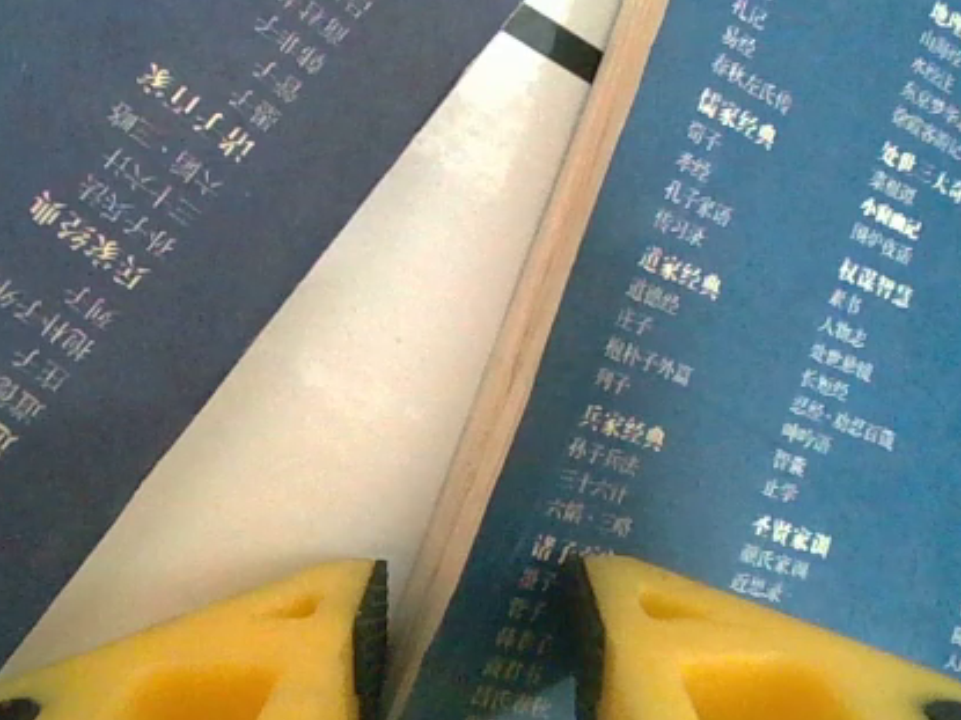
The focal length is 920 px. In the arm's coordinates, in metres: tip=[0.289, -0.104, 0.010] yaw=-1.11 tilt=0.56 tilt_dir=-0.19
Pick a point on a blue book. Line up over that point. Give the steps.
Blue book: at (885, 292)
Going straight down, the gripper lands at: (477, 605)
Offset right in the image ≈ 0.047 m
Offset up in the image ≈ 0.031 m
Image right, in the arm's axes = (cos(yaw), sin(yaw)) = (cos(-1.11), sin(-1.11)) = (0.445, -0.896)
Image up, in the arm's axes = (-sin(yaw), cos(yaw)) = (0.896, 0.445)
Move = offset right × image right + offset up × image up = 0.047 × (0.445, -0.896) + 0.031 × (0.896, 0.445) = (0.049, -0.028) m
Target = tip + move = (0.289, -0.104) + (0.049, -0.028) = (0.338, -0.132) m
Length of the move = √(0.049² + (-0.028)²) = 0.056 m
Lined up already (within 0.02 m)? 0.056 ≥ 0.02, so no
